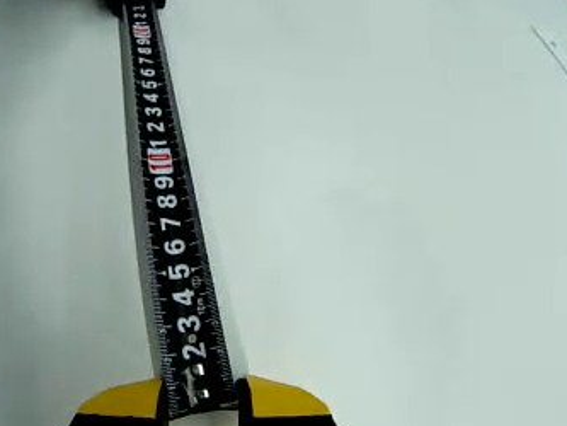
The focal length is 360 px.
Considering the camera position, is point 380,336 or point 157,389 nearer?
point 157,389

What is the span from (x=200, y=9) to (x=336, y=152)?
0.136 m

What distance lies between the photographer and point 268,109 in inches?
7.20

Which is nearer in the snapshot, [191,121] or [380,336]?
[380,336]

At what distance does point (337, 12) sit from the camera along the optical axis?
0.765 ft

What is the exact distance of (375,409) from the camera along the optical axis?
134mm

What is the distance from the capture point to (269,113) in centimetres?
18.2

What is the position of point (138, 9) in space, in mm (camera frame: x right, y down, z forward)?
(-89, -134, 195)

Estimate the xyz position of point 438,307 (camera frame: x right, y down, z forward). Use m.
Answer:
(0.076, 0.044, 0.158)

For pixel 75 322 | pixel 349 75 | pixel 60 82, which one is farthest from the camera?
pixel 349 75

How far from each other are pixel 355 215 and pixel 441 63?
0.153m

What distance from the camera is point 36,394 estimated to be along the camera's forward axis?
0.108m

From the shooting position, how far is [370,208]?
171mm

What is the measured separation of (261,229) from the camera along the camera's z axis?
0.512 ft

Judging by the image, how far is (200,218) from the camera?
147 millimetres

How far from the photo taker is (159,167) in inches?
5.96

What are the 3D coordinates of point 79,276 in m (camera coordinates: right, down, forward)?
(-0.084, 0.028, 0.131)

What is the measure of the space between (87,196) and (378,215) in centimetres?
13.7

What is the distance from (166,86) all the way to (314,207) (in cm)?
9.8

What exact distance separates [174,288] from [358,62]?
174 mm

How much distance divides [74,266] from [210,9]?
0.608ft

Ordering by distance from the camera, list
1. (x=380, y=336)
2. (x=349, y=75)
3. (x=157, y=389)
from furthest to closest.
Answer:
(x=349, y=75) > (x=380, y=336) > (x=157, y=389)

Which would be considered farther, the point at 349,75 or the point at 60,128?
the point at 349,75
